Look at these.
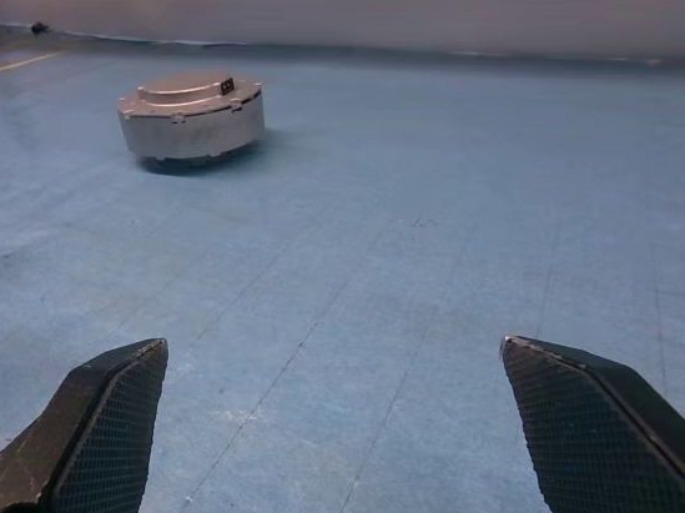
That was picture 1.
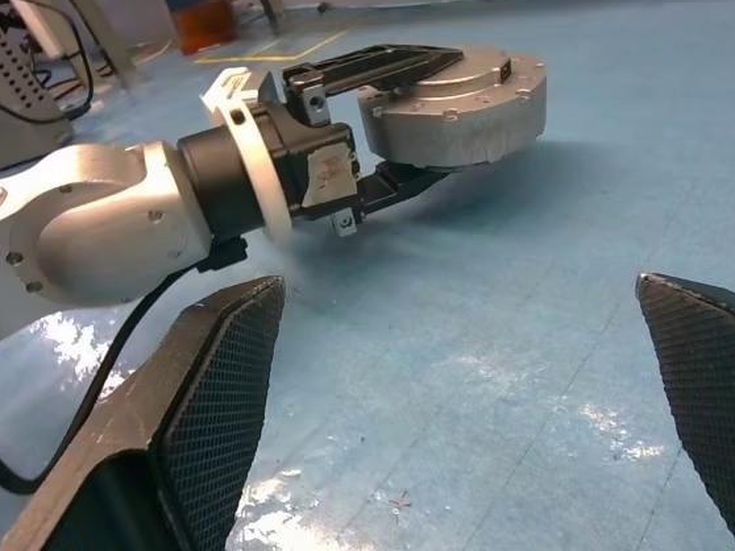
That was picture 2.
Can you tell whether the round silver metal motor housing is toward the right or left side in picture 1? left
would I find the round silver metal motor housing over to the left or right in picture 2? right
